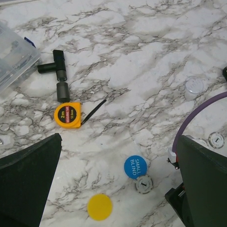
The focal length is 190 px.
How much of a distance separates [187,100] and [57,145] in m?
0.402

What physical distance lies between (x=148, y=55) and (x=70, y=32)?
212mm

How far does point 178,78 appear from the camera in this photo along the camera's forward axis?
49.1cm

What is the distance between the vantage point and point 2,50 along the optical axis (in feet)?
1.460

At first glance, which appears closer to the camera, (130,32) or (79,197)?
(79,197)

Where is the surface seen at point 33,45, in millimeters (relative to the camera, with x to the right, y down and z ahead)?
(-180, -154, 451)

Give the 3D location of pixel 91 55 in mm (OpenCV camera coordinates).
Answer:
(-56, -148, 497)

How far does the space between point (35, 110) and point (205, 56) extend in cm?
45.8

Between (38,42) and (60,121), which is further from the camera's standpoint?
(38,42)

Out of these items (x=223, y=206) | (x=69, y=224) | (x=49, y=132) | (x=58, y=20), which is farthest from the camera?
(x=58, y=20)

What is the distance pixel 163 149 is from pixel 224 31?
0.405 m

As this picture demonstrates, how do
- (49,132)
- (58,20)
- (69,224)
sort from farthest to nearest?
(58,20) → (49,132) → (69,224)

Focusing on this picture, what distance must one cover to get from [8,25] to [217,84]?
56.0 cm

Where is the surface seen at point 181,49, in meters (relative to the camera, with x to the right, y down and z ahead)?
(0.185, -0.175, 0.518)

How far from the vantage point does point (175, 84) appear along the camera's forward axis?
48.6 centimetres

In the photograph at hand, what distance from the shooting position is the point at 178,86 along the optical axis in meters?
0.484

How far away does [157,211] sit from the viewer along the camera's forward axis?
394 mm

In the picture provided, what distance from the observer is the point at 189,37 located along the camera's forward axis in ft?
1.748

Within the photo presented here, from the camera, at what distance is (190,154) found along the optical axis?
115mm

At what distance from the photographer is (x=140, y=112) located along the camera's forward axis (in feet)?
1.501

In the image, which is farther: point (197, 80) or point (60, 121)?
point (197, 80)

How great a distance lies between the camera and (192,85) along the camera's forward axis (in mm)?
486

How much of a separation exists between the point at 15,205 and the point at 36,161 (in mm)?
26
